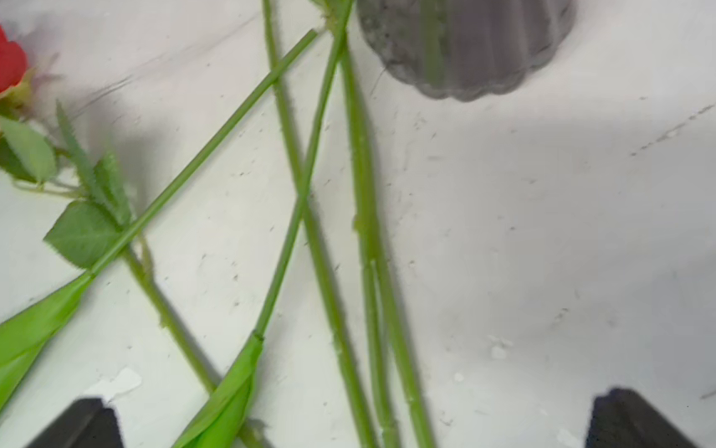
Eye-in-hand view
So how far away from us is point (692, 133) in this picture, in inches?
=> 9 in.
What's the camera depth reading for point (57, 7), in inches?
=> 14 in.
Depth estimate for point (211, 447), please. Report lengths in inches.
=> 10 in.
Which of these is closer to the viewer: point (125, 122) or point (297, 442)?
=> Point (297, 442).
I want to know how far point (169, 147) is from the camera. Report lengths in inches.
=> 12 in.
